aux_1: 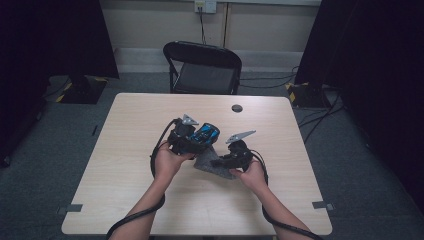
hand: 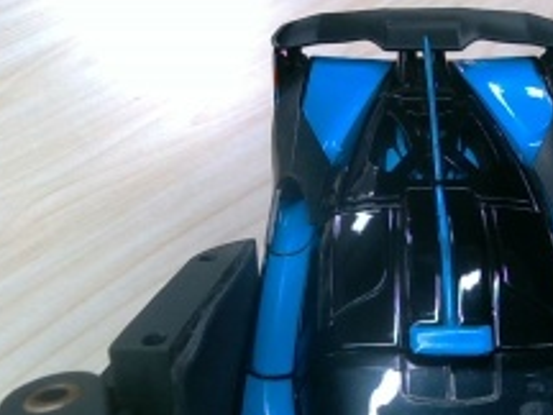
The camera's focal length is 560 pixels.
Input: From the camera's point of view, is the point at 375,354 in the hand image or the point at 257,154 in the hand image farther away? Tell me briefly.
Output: the point at 257,154 in the hand image
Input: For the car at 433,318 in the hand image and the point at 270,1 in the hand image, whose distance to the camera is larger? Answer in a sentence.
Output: The point at 270,1 in the hand image is further.
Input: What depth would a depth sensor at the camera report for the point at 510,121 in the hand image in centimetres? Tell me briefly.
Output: Somewhere near 9 cm.
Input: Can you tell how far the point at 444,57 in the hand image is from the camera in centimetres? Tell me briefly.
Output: About 10 cm from the camera.
